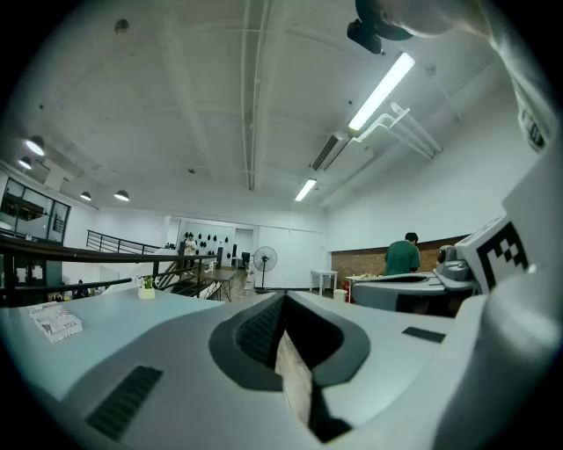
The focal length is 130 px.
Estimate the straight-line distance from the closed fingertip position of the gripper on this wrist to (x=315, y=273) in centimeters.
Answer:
437.7

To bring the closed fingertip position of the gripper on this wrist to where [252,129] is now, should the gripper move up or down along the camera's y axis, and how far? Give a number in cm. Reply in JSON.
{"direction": "up", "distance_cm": 176.4}

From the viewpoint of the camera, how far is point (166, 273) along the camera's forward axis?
1.314m

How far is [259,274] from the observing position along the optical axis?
401.5cm

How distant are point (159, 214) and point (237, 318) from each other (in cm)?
562.2

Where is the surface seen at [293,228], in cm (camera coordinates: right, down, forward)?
(38.1, 10.2, 445.1)

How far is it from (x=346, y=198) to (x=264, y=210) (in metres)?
2.630

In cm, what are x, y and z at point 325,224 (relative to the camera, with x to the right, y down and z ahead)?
(160.4, -1.9, 472.3)

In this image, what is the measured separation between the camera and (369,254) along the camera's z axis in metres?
2.739

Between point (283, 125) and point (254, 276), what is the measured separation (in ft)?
13.466

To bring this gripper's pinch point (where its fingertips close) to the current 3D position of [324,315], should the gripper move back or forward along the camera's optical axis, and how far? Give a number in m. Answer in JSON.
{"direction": "back", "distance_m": 0.045}

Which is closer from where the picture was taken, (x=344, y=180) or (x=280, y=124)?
(x=280, y=124)

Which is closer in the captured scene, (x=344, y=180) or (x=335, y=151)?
(x=335, y=151)

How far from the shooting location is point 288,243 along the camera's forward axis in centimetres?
434.8

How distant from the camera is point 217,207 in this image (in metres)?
4.045

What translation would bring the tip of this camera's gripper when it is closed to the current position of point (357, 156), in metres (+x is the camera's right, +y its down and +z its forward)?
(1.224, -1.185, 1.748)

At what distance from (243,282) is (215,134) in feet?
15.086

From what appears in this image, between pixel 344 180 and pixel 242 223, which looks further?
pixel 242 223

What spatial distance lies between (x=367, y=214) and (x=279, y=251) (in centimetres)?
277.3

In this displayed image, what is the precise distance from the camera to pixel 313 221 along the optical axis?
4651 mm

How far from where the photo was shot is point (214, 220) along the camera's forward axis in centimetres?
401.6

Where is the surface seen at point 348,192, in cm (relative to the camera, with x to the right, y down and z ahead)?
(198.3, -96.0, 365.6)

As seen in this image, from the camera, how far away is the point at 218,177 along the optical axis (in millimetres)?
3913

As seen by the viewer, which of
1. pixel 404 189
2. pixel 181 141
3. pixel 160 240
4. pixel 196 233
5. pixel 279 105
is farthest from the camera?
pixel 196 233

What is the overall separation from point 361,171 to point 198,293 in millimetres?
4261

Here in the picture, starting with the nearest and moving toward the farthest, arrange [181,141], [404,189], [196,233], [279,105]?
[279,105] → [404,189] → [181,141] → [196,233]

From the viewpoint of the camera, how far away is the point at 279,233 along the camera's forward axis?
4.369 m
